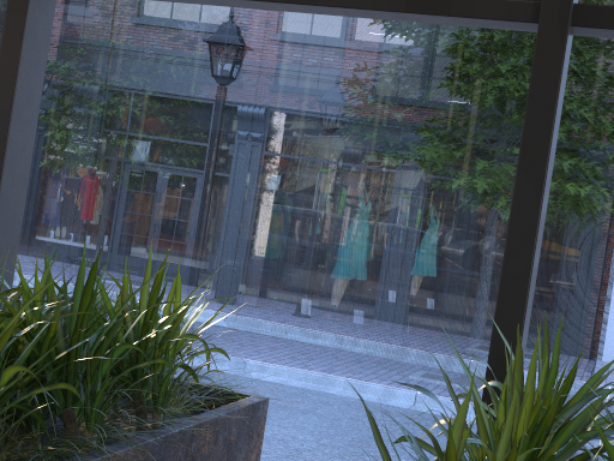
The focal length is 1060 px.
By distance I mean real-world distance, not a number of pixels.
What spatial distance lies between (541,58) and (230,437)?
5.31ft

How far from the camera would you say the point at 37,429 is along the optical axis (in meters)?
2.79

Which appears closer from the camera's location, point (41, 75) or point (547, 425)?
point (547, 425)

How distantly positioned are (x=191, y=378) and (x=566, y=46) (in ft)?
5.48

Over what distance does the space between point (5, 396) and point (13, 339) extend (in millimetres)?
139

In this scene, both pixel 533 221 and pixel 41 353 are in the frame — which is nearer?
pixel 41 353

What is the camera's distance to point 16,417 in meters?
2.84

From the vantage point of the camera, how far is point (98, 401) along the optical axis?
2.69 metres

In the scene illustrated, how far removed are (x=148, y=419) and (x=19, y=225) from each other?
158cm

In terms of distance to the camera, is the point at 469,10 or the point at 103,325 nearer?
the point at 103,325

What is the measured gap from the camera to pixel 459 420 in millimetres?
2035

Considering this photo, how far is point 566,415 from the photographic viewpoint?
2855 mm

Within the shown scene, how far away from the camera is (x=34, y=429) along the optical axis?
8.27ft

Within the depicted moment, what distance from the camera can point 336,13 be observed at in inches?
155

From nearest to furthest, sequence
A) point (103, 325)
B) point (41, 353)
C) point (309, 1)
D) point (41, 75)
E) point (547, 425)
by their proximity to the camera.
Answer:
point (547, 425)
point (41, 353)
point (103, 325)
point (309, 1)
point (41, 75)

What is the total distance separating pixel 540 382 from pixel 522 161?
2.62 feet

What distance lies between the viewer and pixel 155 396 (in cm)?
313

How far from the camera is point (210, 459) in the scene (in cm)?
332

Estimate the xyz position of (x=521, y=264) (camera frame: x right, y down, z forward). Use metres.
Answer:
(0.71, 0.11, 3.57)

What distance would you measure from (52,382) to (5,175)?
176cm

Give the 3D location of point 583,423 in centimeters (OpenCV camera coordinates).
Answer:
(62, 43, 245)

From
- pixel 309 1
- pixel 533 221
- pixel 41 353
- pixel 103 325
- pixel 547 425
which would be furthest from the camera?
pixel 309 1

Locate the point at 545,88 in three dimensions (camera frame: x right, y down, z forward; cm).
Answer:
(79, -47, 357)
